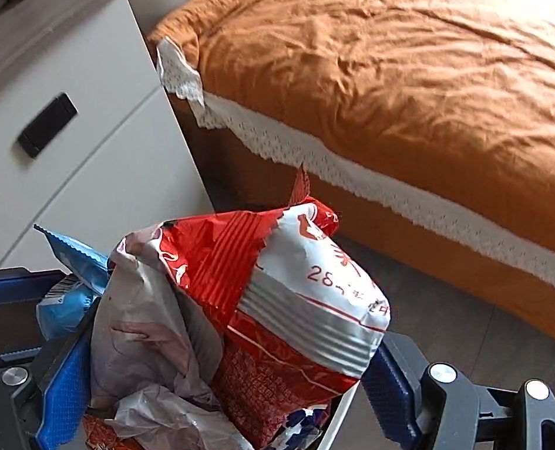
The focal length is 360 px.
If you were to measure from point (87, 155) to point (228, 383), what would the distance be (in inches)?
15.49

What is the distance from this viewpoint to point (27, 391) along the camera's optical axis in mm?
59

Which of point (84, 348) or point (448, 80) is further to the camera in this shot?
point (448, 80)

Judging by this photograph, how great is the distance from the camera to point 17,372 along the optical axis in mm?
62

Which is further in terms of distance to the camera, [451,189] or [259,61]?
[259,61]

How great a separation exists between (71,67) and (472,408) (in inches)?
16.16

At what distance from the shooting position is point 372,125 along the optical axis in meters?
0.557

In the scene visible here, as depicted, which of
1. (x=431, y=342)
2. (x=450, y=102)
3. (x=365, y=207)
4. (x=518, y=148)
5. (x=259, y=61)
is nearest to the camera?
(x=518, y=148)

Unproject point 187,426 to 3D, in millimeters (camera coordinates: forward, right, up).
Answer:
(75, -20, -49)

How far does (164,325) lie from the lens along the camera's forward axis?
0.076m

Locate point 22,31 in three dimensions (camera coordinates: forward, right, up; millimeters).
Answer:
(266, -260, 204)

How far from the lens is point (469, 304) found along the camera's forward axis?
85.8 centimetres

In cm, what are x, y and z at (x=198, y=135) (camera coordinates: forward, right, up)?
(77.5, -17.4, 20.0)

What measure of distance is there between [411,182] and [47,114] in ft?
1.743

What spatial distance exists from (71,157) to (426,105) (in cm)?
52.8

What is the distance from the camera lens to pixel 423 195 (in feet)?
1.871

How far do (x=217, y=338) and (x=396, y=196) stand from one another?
57.6 centimetres

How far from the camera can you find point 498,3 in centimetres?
71.3

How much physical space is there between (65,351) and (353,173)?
579mm

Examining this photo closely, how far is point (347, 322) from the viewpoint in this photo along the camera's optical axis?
0.233ft

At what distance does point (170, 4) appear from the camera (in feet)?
1.994

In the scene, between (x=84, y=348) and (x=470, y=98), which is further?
(x=470, y=98)

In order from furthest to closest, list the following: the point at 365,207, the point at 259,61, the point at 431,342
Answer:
1. the point at 431,342
2. the point at 365,207
3. the point at 259,61
